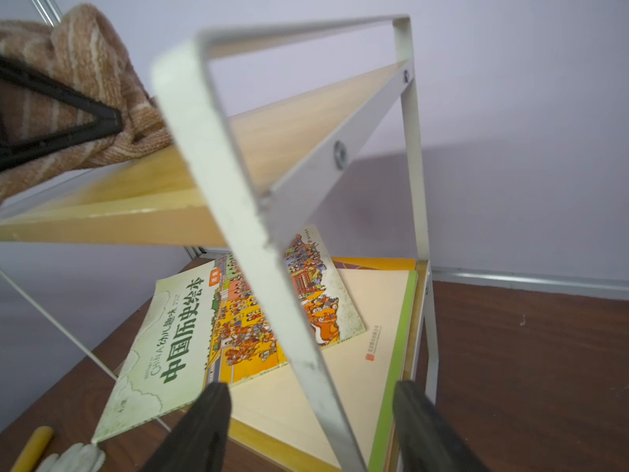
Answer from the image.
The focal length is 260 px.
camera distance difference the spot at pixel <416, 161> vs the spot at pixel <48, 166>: 0.076 meters
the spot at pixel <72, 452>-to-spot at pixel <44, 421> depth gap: 0.080 meters
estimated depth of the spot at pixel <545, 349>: 0.358 meters
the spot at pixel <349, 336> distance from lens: 0.233 meters
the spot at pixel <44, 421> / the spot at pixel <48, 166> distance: 0.593 meters
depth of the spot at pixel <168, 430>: 0.387 meters
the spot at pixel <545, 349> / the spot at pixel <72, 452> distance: 0.699 meters
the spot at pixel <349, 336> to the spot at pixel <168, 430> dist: 0.355 meters
